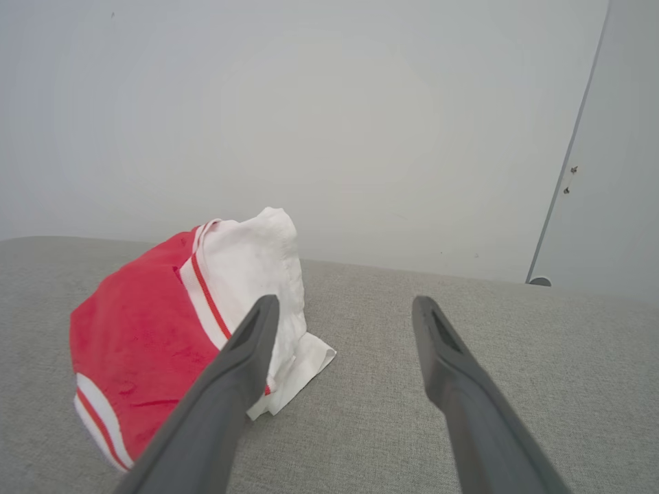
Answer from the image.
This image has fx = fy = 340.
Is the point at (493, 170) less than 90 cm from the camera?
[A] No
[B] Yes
B
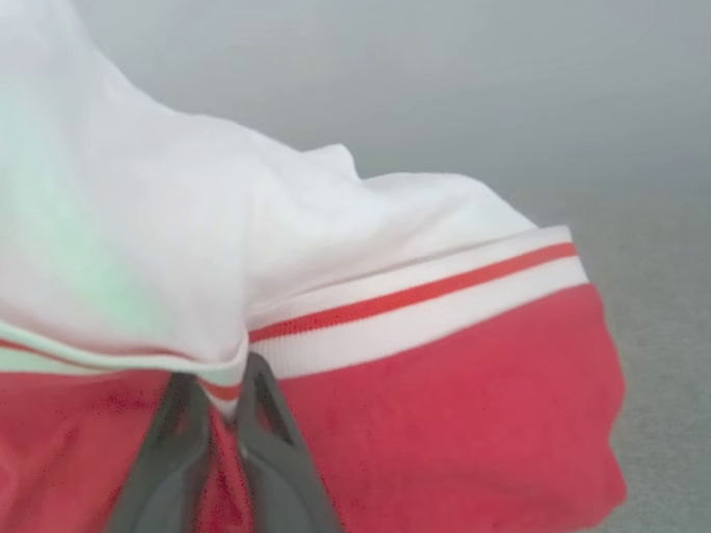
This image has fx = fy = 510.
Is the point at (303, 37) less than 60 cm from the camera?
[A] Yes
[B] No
A
